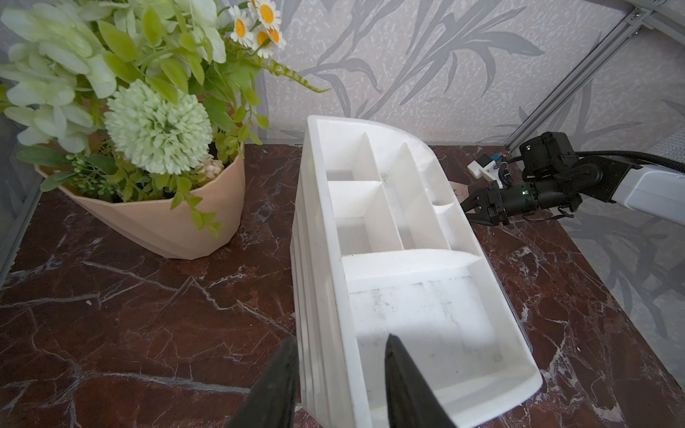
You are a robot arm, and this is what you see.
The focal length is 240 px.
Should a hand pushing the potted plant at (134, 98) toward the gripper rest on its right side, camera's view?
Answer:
no
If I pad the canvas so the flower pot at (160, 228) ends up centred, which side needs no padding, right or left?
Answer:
right
